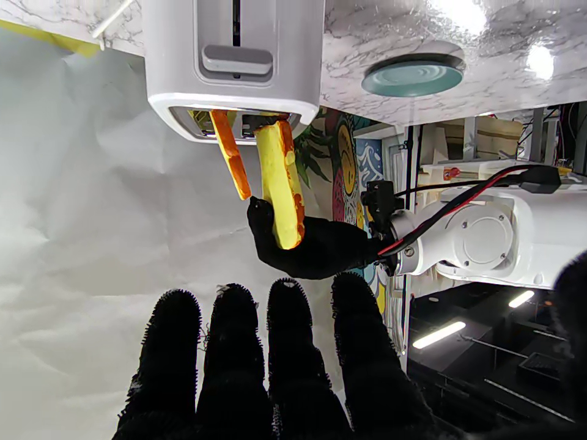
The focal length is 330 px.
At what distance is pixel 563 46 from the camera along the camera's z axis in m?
0.489

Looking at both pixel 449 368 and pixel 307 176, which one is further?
pixel 449 368

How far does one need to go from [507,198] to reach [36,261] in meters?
0.899

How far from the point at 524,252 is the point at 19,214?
90.4 cm

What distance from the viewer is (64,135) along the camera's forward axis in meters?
0.780

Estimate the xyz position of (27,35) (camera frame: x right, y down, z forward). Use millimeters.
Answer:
(-531, -371, 686)

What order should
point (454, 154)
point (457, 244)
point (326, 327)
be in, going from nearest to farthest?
point (457, 244)
point (326, 327)
point (454, 154)

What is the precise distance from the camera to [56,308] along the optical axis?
753mm

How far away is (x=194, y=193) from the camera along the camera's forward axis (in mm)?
958

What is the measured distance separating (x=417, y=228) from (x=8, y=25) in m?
0.839

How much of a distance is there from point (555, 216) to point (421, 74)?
1.170 feet

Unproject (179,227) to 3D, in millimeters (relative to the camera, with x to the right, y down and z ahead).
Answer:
(-307, 21, 918)

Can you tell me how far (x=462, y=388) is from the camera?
133.97 inches

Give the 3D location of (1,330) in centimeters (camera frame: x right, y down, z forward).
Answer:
(-59.8, 22.8, 69.8)

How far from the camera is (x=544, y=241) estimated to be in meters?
0.337

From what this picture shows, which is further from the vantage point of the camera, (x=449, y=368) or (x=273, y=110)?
(x=449, y=368)

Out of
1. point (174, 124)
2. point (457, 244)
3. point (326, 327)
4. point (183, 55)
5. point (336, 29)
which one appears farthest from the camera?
point (326, 327)

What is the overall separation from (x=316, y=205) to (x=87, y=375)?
2.647ft

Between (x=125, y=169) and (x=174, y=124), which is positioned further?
(x=125, y=169)

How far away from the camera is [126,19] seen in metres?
0.459

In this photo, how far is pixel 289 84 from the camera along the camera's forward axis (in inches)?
9.41

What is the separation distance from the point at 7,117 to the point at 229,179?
1.674 feet

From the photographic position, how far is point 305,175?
3.865 feet
